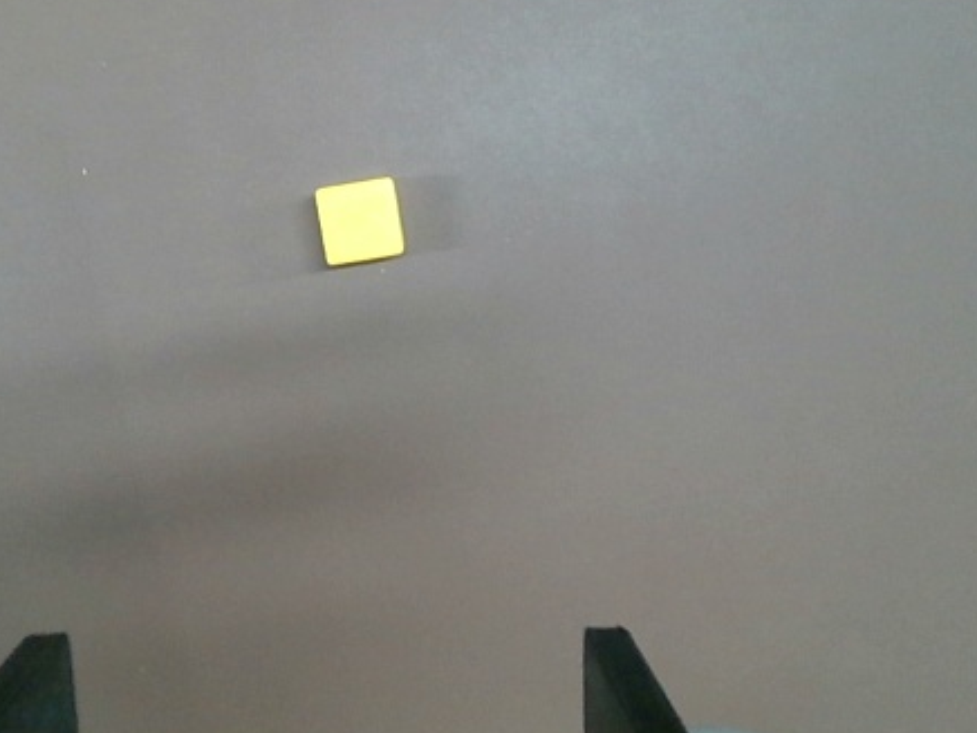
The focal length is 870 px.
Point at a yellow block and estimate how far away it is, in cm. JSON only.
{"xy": [359, 214], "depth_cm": 55.3}
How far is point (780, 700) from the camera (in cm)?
63.4
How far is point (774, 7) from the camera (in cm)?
56.3
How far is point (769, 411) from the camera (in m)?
0.603
